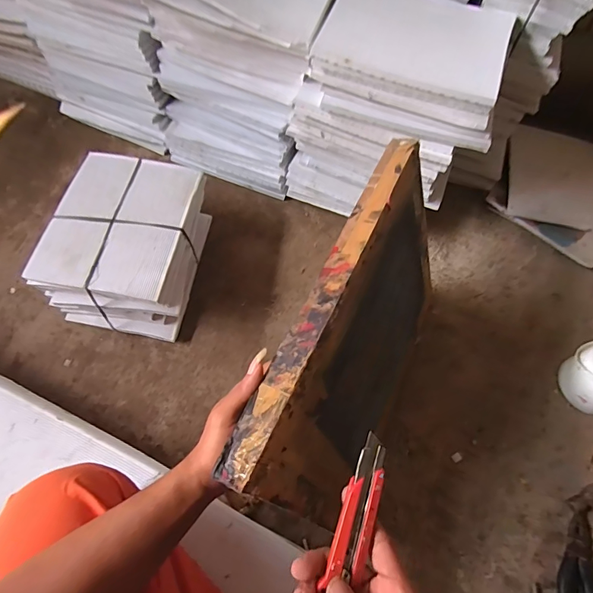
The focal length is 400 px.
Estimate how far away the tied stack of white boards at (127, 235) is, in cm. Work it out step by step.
Endpoints: (146, 159), (96, 327)
True size ~ 31.3 cm
Apparent size = sqrt((146 - 96)**2 + (327 - 159)**2) = 175 px
Distance from the camera = focal length * true size / apparent size = 400 * 31.3 / 175 = 71.5 cm
